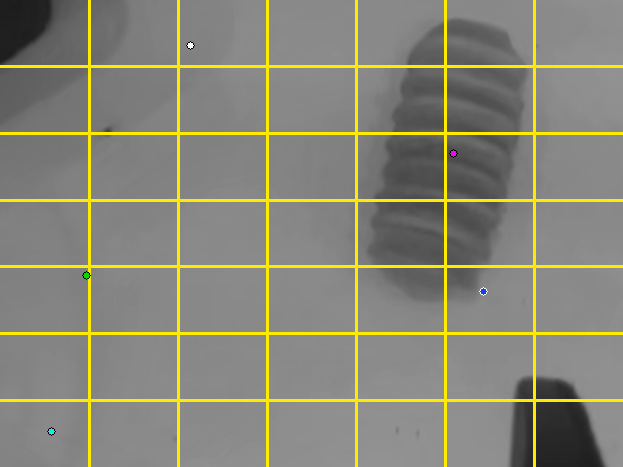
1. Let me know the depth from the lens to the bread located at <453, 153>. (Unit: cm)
42.1 centimetres
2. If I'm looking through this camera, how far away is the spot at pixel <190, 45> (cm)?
51.3 centimetres
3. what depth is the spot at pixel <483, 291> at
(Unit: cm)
44.0 centimetres
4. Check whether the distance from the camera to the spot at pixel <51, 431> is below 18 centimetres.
no
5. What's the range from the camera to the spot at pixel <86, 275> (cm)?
46.9 centimetres
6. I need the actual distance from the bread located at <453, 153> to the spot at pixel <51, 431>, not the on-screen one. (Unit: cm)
23.8 centimetres
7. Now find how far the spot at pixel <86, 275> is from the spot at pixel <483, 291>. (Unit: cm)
20.6 centimetres
